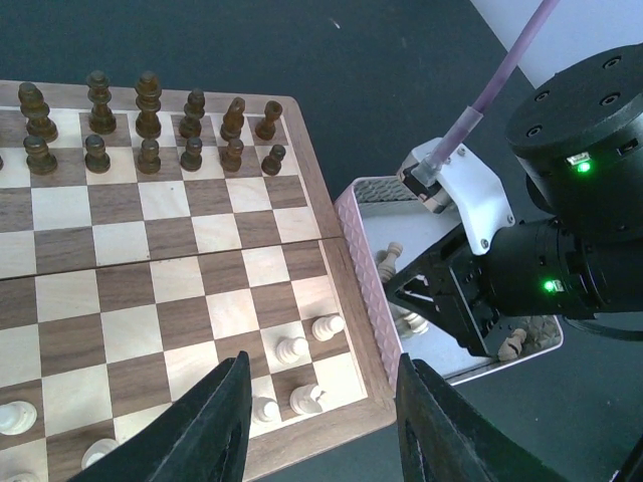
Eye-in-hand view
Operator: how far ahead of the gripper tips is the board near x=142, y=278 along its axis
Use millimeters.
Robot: 139 millimeters more.
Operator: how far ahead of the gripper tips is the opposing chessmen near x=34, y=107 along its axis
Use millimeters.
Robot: 171 millimeters more.
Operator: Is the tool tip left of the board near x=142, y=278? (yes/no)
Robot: No
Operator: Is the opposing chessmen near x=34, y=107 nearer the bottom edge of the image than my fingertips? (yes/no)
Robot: No.
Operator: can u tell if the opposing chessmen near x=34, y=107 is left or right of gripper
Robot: Pretty sure it's left.
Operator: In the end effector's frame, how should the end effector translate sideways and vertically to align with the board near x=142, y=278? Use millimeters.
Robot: In the tool frame, pointing the fingers straight at the board near x=142, y=278 calls for a shift of 116 millimeters left and 55 millimeters down.
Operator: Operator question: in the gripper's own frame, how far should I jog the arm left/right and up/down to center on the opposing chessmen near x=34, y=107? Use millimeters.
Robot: The gripper should go 176 millimeters left and 44 millimeters up.
